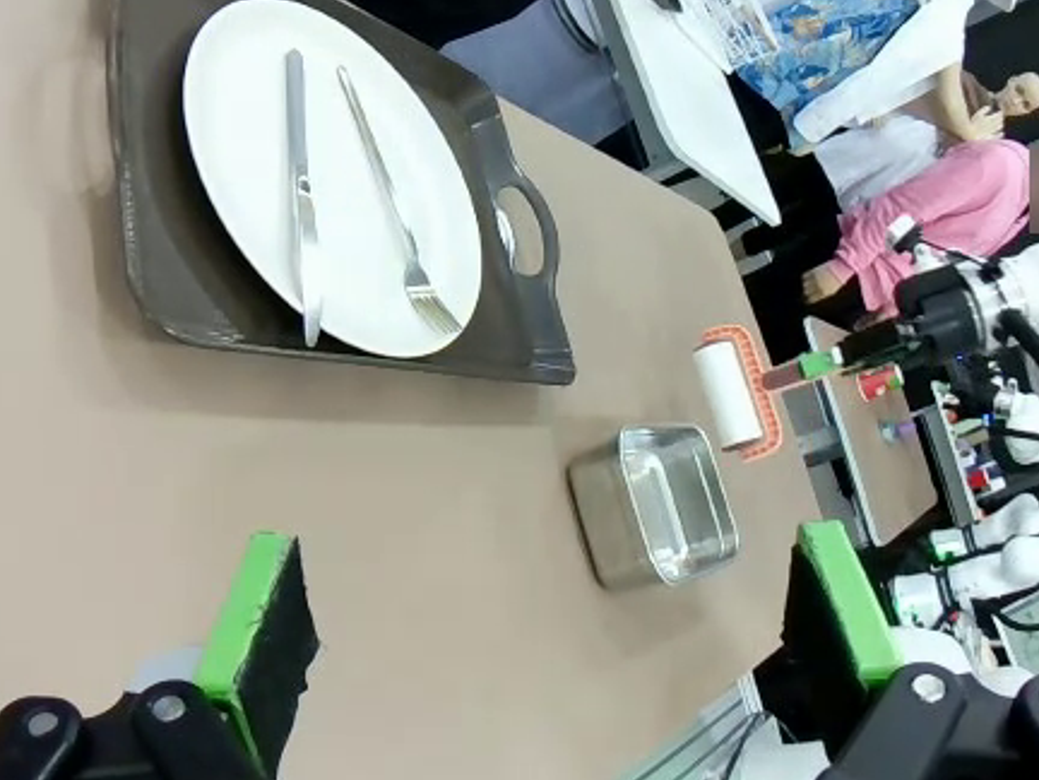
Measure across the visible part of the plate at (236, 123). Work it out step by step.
Real size ≈ 25.4 cm
Edges: (224, 8), (439, 347)
Apparent size = √((439 - 224)² + (347 - 8)²) = 401 px
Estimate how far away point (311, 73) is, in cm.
56.6
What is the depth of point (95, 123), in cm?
40.9
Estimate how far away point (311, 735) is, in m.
0.375
